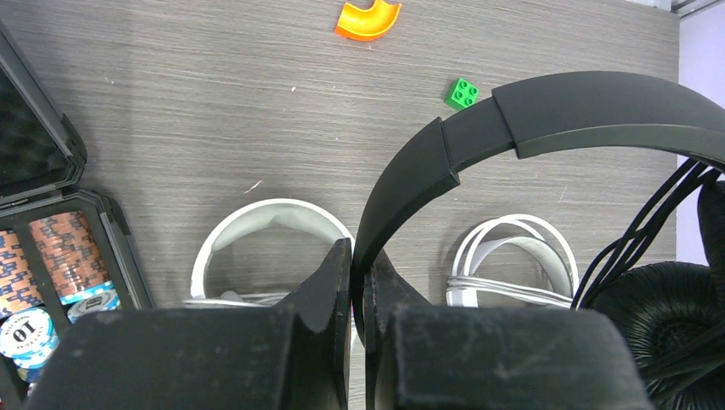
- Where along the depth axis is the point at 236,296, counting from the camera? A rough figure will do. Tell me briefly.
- The depth is 363 millimeters.
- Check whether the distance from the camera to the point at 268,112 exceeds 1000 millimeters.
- No.
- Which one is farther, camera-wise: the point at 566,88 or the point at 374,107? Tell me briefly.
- The farther one is the point at 374,107.
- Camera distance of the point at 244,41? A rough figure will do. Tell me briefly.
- Depth: 417 millimeters.
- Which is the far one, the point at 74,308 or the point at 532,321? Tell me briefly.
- the point at 74,308
